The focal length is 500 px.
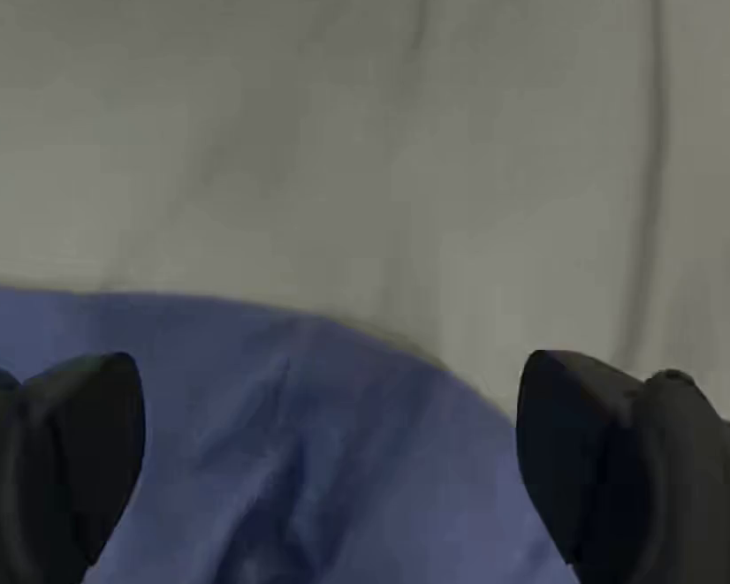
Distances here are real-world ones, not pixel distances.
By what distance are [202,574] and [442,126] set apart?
0.219 meters

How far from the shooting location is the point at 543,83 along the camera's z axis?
10.07 inches

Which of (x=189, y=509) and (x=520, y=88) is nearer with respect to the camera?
(x=189, y=509)

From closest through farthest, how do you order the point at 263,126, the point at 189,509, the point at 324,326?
the point at 189,509 < the point at 324,326 < the point at 263,126

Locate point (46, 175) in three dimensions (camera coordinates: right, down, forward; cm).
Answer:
(-15.8, -4.9, 21.2)

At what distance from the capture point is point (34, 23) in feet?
0.837

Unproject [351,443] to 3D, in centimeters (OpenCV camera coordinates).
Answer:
(-0.4, 5.3, 17.3)

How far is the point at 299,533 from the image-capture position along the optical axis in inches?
6.45

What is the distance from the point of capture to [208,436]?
168 millimetres

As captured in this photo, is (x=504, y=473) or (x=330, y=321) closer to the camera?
(x=504, y=473)

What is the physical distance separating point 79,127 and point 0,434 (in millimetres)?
214

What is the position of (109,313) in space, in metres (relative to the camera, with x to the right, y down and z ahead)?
(-0.099, 0.013, 0.182)

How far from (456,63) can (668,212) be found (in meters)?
0.142

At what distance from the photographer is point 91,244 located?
0.657 ft

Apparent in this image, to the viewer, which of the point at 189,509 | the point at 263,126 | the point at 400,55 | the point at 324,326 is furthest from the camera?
the point at 400,55

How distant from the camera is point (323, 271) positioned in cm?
20.4

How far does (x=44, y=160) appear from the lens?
215 millimetres

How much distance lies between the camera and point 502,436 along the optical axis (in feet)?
0.584

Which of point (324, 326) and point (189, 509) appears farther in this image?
point (324, 326)

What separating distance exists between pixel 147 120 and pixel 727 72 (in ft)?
1.259

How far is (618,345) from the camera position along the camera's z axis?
19.8cm

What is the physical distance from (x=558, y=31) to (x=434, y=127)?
0.128 m

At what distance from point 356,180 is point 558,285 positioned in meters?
0.101
